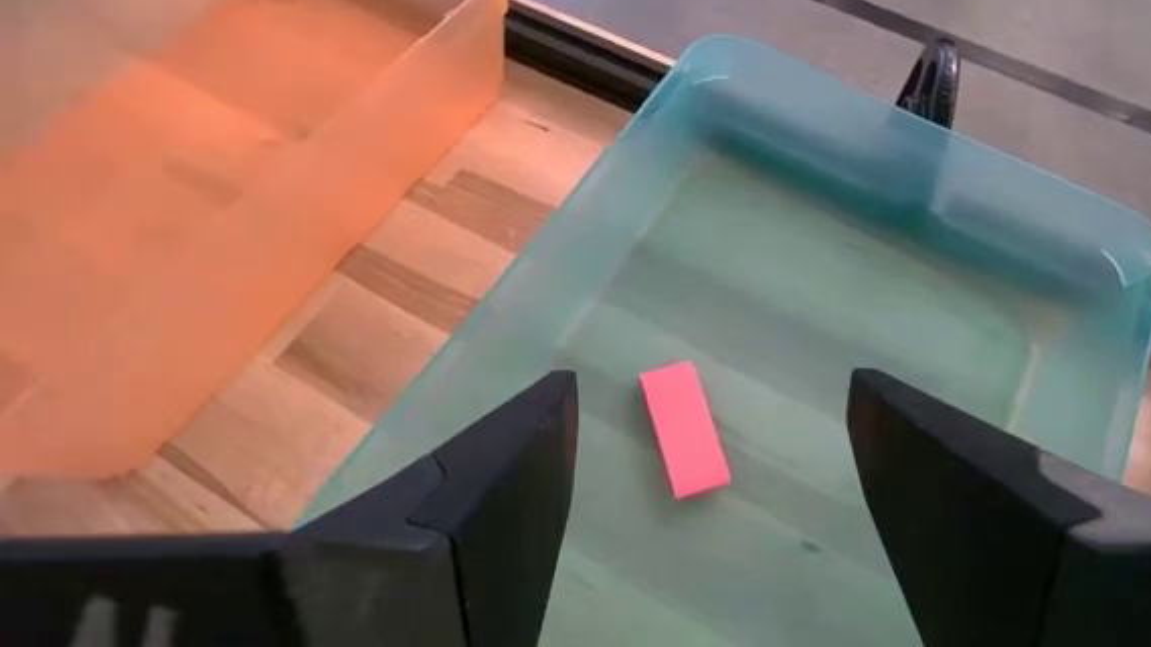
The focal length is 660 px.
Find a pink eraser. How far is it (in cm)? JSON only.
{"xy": [672, 383], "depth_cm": 24.9}
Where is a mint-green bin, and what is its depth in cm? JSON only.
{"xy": [793, 239], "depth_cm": 29.2}
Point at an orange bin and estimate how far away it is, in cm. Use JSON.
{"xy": [253, 63], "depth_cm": 32.8}
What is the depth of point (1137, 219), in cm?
22.7
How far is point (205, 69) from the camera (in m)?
0.325
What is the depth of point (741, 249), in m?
0.288
